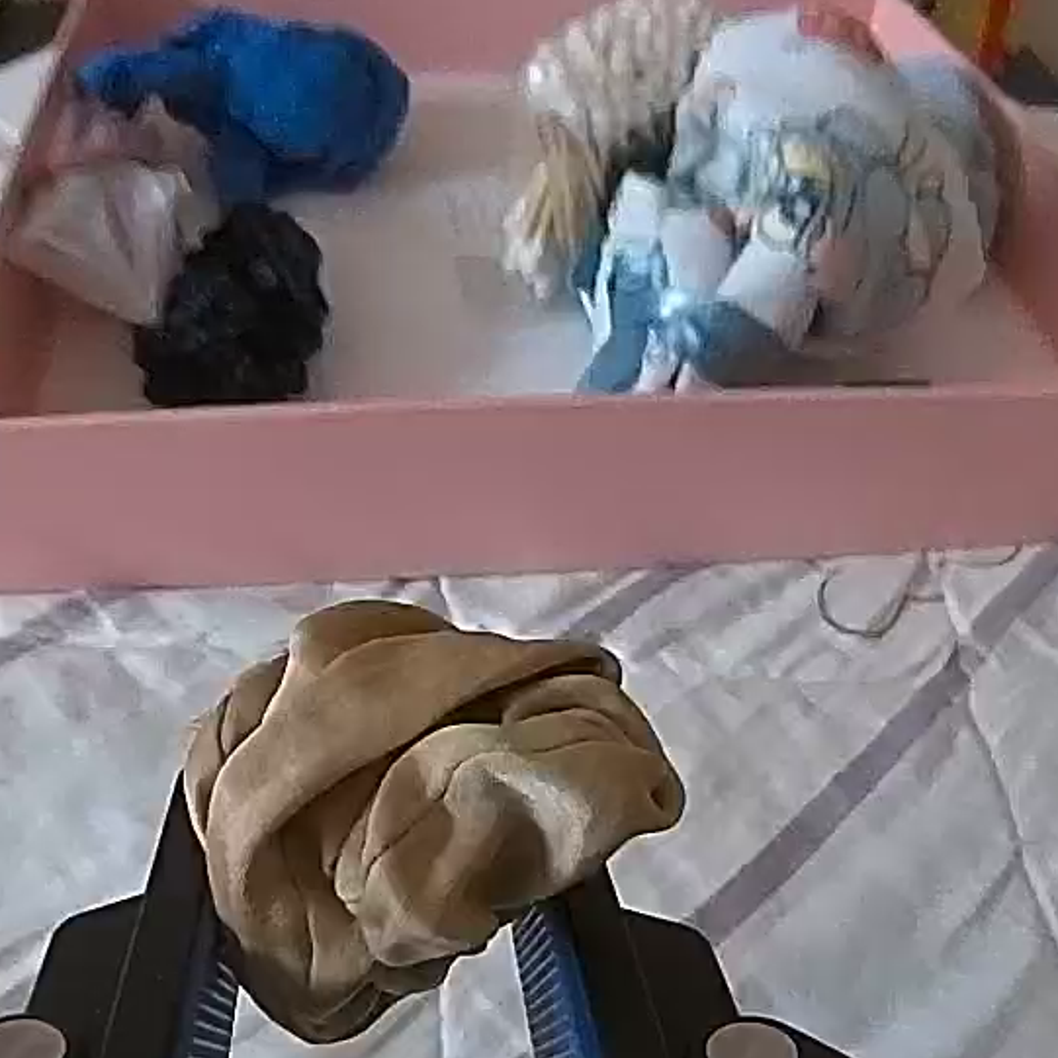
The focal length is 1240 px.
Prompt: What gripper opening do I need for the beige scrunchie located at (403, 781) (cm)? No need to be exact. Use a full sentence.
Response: Width-wise, the beige scrunchie located at (403, 781) comes in at 4 cm.

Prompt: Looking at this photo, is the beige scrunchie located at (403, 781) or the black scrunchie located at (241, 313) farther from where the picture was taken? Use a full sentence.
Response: Ranking the beige scrunchie located at (403, 781) and the black scrunchie located at (241, 313) by depth, the farther comes out as the black scrunchie.

